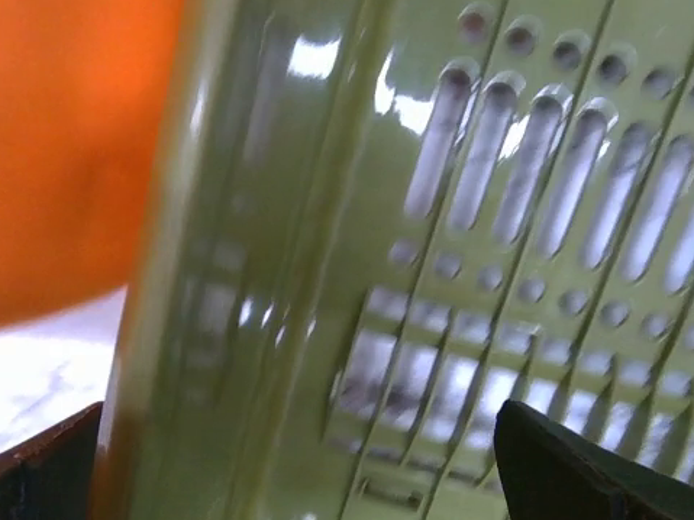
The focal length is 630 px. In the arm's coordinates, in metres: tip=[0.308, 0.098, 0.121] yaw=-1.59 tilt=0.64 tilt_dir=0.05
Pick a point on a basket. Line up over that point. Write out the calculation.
Basket: pixel (565, 194)
Spot straight below the gripper: (331, 329)
Error right in the picture ≈ 0.082 m
Error up in the picture ≈ 0.050 m
Picture right, in the arm's axes = (cos(yaw), sin(yaw)) = (cos(-1.59), sin(-1.59)) = (-0.019, -1.000)
Picture up, in the arm's axes = (-sin(yaw), cos(yaw)) = (1.000, -0.019)
Move = error right * picture right + error up * picture up = 0.082 * (-0.019, -1.000) + 0.050 * (1.000, -0.019) = (0.048, -0.083) m
New position = tip + move = (0.308, 0.098) + (0.048, -0.083) = (0.356, 0.015) m
Length of the move = sqrt(0.048^2 + (-0.083)^2) = 0.096 m
Already lined up (within 0.02 m)? 0.096 >= 0.02, so no
